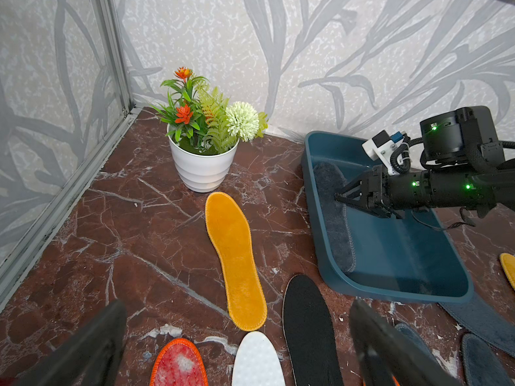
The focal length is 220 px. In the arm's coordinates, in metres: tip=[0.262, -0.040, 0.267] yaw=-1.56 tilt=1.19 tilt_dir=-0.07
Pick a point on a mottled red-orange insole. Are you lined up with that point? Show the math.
Mottled red-orange insole: pixel (178, 367)
Spot straight below the gripper: (202, 364)
Offset right in the image ≈ -0.029 m
Offset up in the image ≈ -0.004 m
Image right, in the arm's axes = (cos(yaw), sin(yaw)) = (cos(-1.56), sin(-1.56)) = (0.011, -1.000)
Image up, in the arm's axes = (-sin(yaw), cos(yaw)) = (1.000, 0.011)
Move = offset right * image right + offset up * image up = -0.029 * (0.011, -1.000) + (-0.004) * (1.000, 0.011) = (-0.004, 0.029) m
New position = tip + move = (0.262, -0.040) + (-0.004, 0.029) = (0.258, -0.011) m
Length of the move = sqrt((-0.004)^2 + 0.029^2) = 0.029 m
Lined up (within 0.02 m)? 0.029 >= 0.02, so no
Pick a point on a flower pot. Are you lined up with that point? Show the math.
Flower pot: pixel (202, 171)
Spot straight below the gripper: (202, 364)
Offset right in the image ≈ -0.029 m
Offset up in the image ≈ 0.248 m
Image right, in the arm's axes = (cos(yaw), sin(yaw)) = (cos(-1.56), sin(-1.56)) = (0.011, -1.000)
Image up, in the arm's axes = (-sin(yaw), cos(yaw)) = (1.000, 0.011)
Move = offset right * image right + offset up * image up = -0.029 * (0.011, -1.000) + 0.248 * (1.000, 0.011) = (0.248, 0.032) m
New position = tip + move = (0.262, -0.040) + (0.248, 0.032) = (0.510, -0.008) m
Length of the move = sqrt(0.248^2 + 0.032^2) = 0.250 m
Lined up (within 0.02 m)? 0.250 >= 0.02, so no
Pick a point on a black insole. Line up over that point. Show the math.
Black insole: pixel (307, 324)
Spot straight below the gripper: (202, 364)
Offset right in the image ≈ 0.154 m
Offset up in the image ≈ 0.047 m
Image right, in the arm's axes = (cos(yaw), sin(yaw)) = (cos(-1.56), sin(-1.56)) = (0.011, -1.000)
Image up, in the arm's axes = (-sin(yaw), cos(yaw)) = (1.000, 0.011)
Move = offset right * image right + offset up * image up = 0.154 * (0.011, -1.000) + 0.047 * (1.000, 0.011) = (0.049, -0.153) m
New position = tip + move = (0.262, -0.040) + (0.049, -0.153) = (0.311, -0.193) m
Length of the move = sqrt(0.049^2 + (-0.153)^2) = 0.161 m
Lined up already (within 0.02 m)? 0.161 >= 0.02, so no
